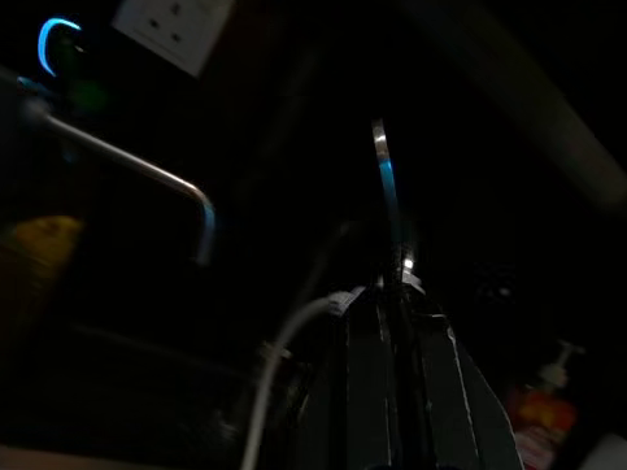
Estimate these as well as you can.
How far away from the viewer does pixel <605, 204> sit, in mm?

about 769 mm

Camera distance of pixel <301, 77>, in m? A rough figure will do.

about 0.55 m

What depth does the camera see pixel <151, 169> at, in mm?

about 294 mm

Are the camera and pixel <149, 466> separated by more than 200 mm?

yep

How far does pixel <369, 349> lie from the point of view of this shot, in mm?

about 80 mm

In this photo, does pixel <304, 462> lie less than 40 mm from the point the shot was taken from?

nope

